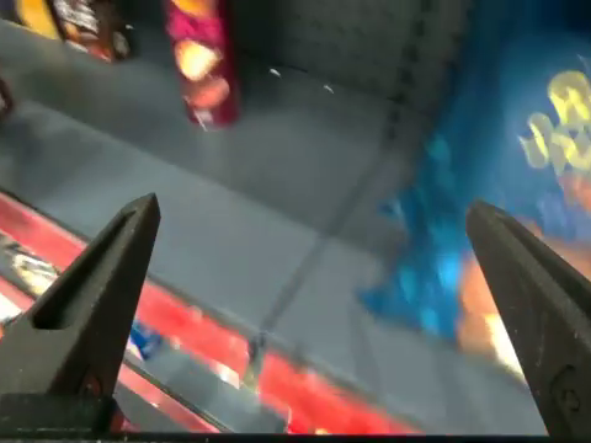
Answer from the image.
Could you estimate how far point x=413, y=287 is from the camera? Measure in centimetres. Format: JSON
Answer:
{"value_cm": 28.6}
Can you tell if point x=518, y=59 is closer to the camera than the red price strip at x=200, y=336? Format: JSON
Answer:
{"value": true}
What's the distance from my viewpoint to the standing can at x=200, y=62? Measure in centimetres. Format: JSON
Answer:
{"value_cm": 43.5}
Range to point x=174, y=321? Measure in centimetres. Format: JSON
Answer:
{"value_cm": 34.0}
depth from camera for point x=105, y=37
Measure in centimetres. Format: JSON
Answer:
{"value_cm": 55.3}
